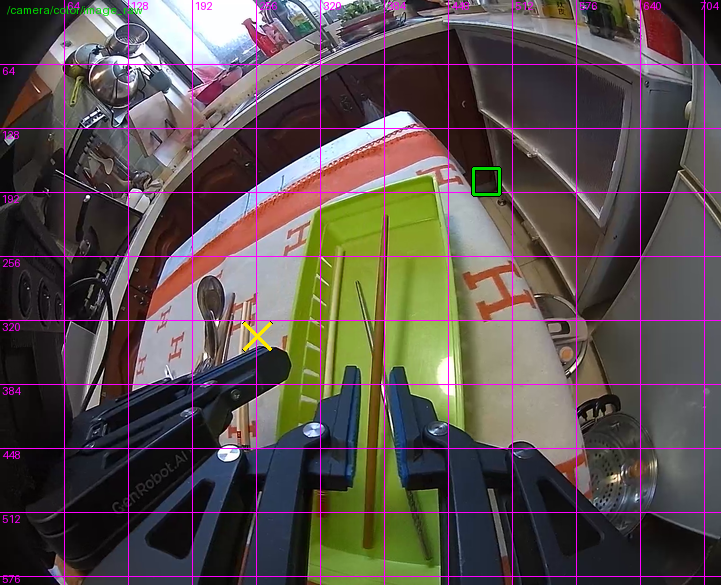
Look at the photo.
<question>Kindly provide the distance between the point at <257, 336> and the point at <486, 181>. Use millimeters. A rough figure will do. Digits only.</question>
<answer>1061</answer>
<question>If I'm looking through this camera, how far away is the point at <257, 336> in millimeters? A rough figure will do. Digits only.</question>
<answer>277</answer>
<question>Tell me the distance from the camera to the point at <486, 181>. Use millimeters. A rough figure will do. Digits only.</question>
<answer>969</answer>
